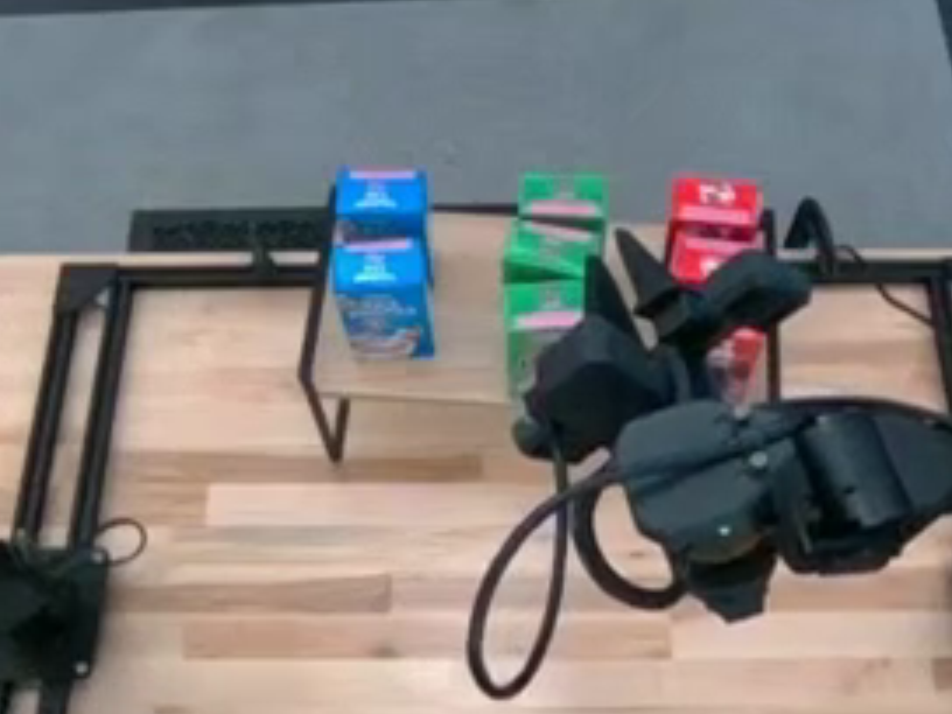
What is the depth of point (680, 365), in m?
0.580
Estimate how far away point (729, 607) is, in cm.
57.8
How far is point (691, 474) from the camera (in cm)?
47.7
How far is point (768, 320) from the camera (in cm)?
56.6
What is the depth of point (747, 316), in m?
0.557
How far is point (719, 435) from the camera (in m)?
0.482
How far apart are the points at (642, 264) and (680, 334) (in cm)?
5.2
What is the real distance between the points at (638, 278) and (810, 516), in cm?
16.8
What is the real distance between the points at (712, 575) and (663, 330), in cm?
12.7
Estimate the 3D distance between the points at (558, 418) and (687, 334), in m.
0.087
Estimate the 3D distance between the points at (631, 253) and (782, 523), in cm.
18.4
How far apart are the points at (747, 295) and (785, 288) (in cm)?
2.2
